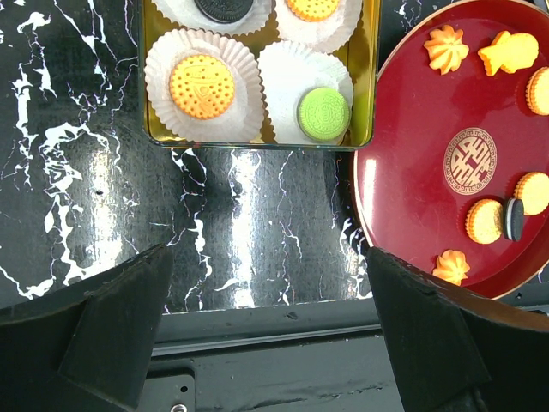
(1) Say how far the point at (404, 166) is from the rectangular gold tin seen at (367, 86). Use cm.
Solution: The direct distance between the point at (404, 166) and the rectangular gold tin seen at (367, 86) works out to 10.0 cm.
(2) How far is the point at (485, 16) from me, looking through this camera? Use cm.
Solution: The range from the camera to the point at (485, 16) is 32.2 cm.
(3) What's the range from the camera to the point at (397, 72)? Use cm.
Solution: From the viewpoint of this photo, the point at (397, 72) is 31.1 cm away.
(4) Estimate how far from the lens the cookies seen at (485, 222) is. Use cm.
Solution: In this image, the depth of the cookies seen at (485, 222) is roughly 35.5 cm.
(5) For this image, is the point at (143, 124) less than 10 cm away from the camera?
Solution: No.
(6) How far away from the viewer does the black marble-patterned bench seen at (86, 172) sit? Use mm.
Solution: The black marble-patterned bench seen at (86, 172) appears at a camera distance of 257 mm.
